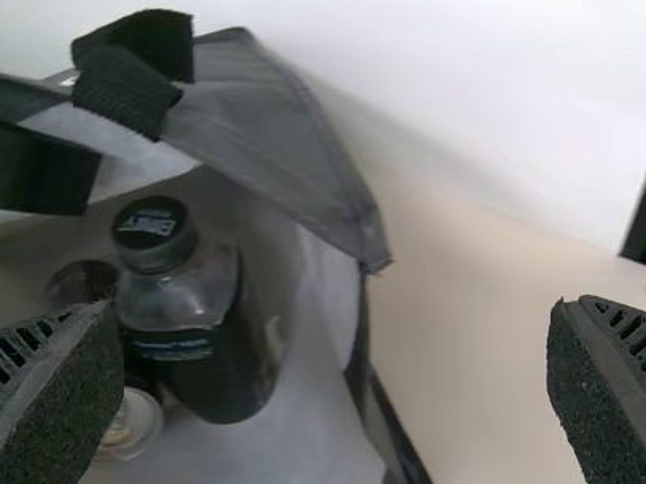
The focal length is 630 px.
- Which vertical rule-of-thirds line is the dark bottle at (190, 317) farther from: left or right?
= right
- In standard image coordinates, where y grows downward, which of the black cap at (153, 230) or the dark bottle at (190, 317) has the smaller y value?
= the black cap
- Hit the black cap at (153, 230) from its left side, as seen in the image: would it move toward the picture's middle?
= yes
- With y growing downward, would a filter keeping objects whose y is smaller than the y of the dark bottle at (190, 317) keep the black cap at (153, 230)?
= yes
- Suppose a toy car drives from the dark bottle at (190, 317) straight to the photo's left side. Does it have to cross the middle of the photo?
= no
